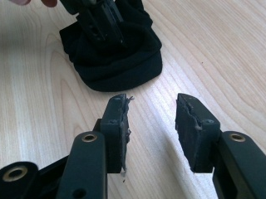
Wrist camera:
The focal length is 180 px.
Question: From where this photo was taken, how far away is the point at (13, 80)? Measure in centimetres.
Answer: approx. 17 centimetres

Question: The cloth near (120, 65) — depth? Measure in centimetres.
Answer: approx. 15 centimetres

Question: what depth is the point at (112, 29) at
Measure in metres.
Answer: approx. 0.14 metres

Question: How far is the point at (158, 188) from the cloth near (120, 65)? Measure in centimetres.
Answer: approx. 9 centimetres

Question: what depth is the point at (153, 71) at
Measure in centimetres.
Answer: approx. 15 centimetres

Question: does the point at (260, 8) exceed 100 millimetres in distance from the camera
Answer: yes

